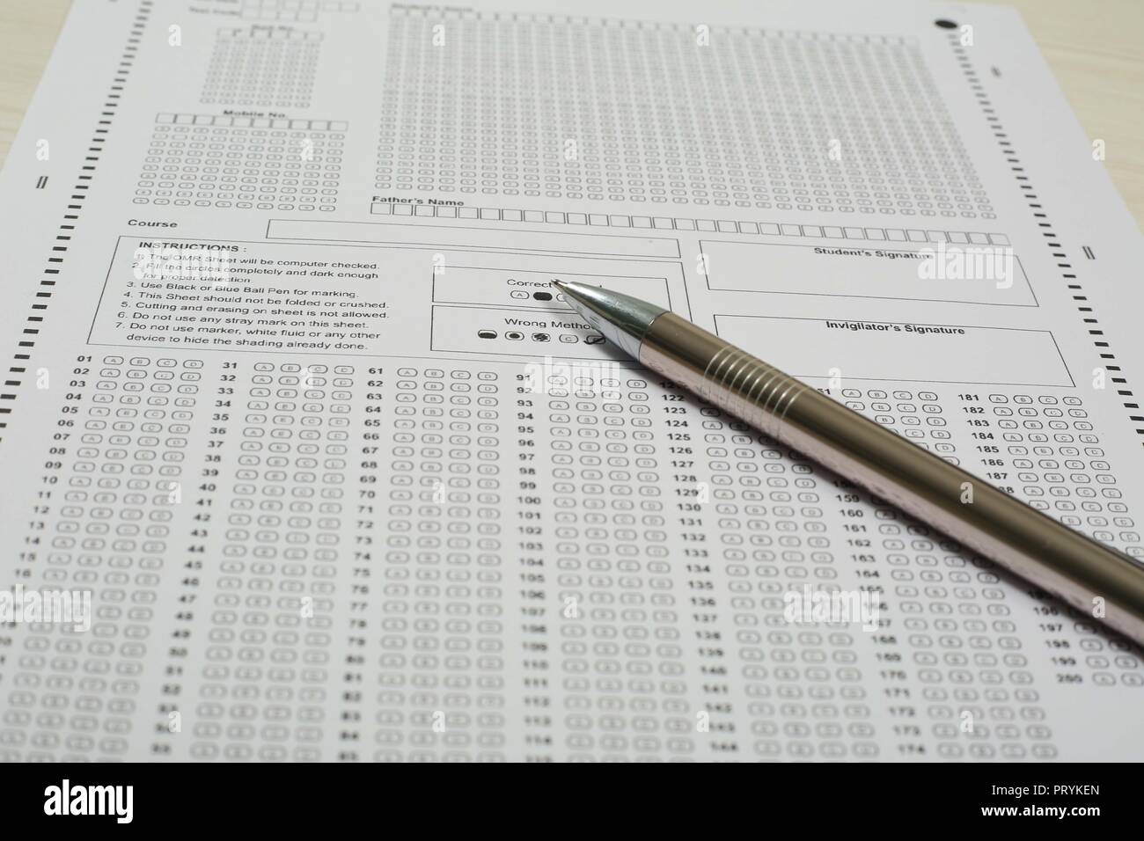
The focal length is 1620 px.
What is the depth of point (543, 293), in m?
0.305
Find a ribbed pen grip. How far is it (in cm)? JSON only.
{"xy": [720, 372], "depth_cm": 28.2}
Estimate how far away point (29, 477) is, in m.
0.266
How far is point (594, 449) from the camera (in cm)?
27.9
